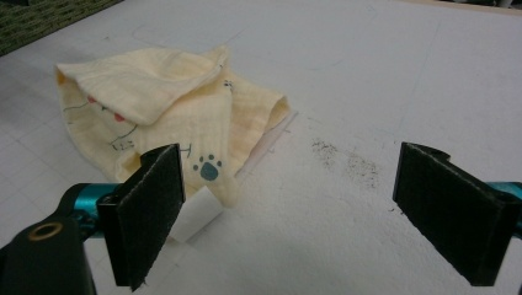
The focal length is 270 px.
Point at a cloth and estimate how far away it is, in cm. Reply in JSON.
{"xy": [147, 98], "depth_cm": 16.9}
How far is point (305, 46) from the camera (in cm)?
29.3
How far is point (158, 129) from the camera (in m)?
0.169
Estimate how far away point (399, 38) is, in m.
0.287
